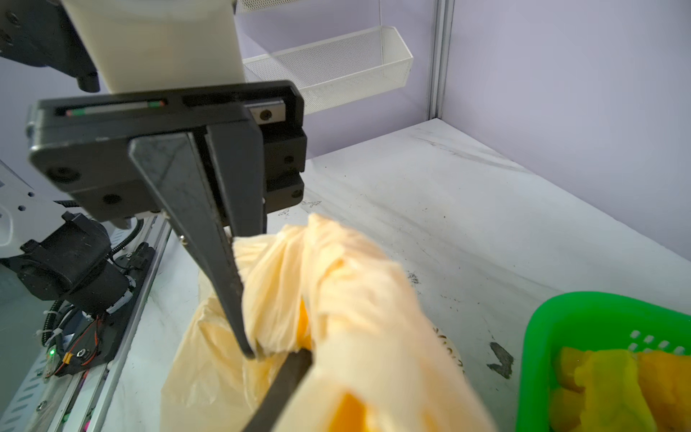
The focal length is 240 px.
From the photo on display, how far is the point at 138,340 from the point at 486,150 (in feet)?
2.291

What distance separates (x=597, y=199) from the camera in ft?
1.259

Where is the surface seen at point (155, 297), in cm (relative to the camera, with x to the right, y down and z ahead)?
(-29.5, 13.2, 38.4)

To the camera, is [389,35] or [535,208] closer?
[535,208]

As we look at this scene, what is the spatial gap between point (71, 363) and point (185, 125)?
427 mm

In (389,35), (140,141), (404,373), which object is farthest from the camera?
(389,35)

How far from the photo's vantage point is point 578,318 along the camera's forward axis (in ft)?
0.620

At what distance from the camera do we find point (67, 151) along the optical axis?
0.080 metres

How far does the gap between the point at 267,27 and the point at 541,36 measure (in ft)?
1.630

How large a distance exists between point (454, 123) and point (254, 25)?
0.529m

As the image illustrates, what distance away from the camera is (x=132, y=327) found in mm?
352

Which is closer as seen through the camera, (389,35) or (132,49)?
(132,49)

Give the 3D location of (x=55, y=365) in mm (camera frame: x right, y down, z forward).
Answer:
(-378, 194, 319)

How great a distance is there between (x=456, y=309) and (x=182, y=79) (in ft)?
1.088

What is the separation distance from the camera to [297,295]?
82 millimetres

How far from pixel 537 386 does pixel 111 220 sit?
0.268m

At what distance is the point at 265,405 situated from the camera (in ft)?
0.208

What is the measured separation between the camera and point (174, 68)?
99 mm

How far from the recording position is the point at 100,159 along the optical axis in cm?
8.6

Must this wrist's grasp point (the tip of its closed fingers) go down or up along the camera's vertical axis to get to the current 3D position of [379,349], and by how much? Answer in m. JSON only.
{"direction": "up", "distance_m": 0.018}

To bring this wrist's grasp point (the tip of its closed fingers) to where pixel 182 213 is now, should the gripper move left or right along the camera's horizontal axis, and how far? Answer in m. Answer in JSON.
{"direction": "left", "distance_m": 0.054}

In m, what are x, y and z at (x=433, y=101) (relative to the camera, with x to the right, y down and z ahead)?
(0.261, -0.286, 0.687)

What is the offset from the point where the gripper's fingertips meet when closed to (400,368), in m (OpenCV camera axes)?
(0.015, -0.015, -0.037)

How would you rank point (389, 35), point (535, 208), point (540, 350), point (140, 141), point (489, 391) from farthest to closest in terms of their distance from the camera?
1. point (389, 35)
2. point (535, 208)
3. point (489, 391)
4. point (540, 350)
5. point (140, 141)

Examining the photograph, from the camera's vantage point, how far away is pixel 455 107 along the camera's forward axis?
0.635 metres

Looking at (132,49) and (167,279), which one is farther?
(167,279)

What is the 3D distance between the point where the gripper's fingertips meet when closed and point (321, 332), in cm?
3.3
